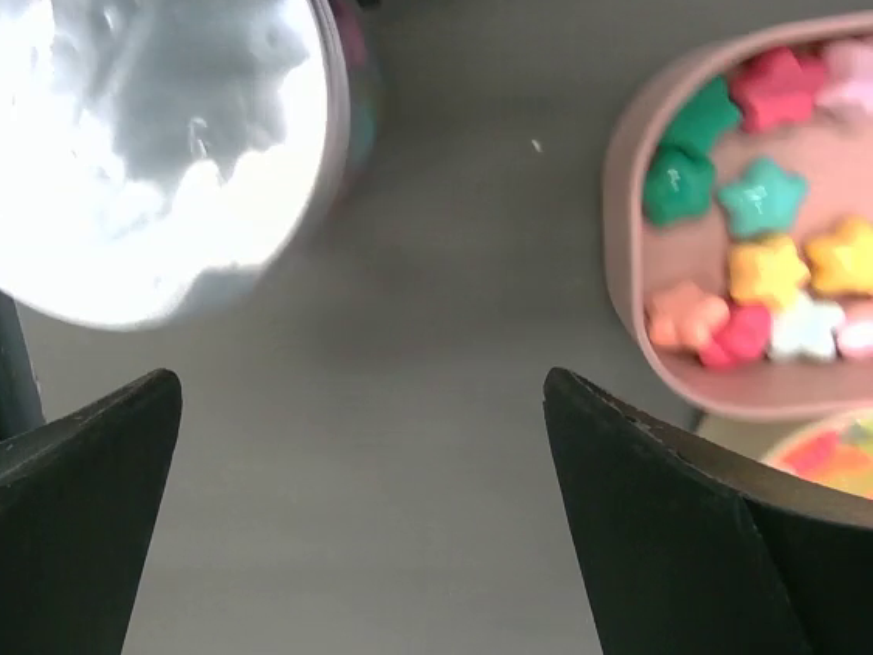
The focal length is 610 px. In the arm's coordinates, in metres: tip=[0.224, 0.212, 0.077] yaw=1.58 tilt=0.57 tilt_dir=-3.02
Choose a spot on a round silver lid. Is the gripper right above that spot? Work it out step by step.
Round silver lid: pixel (106, 101)
Where the gripper would land: (378, 299)
Error right in the picture: about -0.042 m
Error up in the picture: about 0.065 m
Picture right, in the arm's axes = (cos(yaw), sin(yaw)) = (cos(1.58), sin(1.58)) = (-0.009, 1.000)
Picture up, in the arm's axes = (-sin(yaw), cos(yaw)) = (-1.000, -0.009)
Move = error right * picture right + error up * picture up = -0.042 * (-0.009, 1.000) + 0.065 * (-1.000, -0.009) = (-0.065, -0.043) m
Target = tip + move = (0.224, 0.212) + (-0.065, -0.043) = (0.159, 0.169) m
Distance to move = sqrt((-0.065)^2 + (-0.043)^2) = 0.078 m
Lined up (within 0.02 m)? 0.078 >= 0.02, so no
